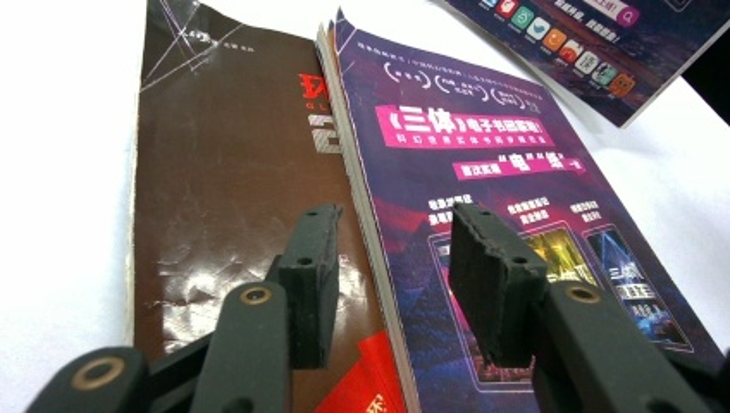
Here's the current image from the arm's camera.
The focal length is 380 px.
Estimate the true distance between the spot at pixel [555, 376] and the spot at pixel [296, 376]. I need it in centimeters. Just the number.
7.2

Estimate the true distance between the spot at pixel [166, 90] and the spot at pixel [133, 67]. I need it in centimeters. Just the number.
2.1

Estimate the true distance between the spot at pixel [59, 293] and the spot at pixel [212, 166]. I need it in centimeters. Just the number.
5.9

At what distance from the camera does the spot at pixel [59, 293] appear in centimeters? Just the number.
10.1

What distance separates the spot at pixel [133, 67] from the camera in centimeters? Just the number.
15.1

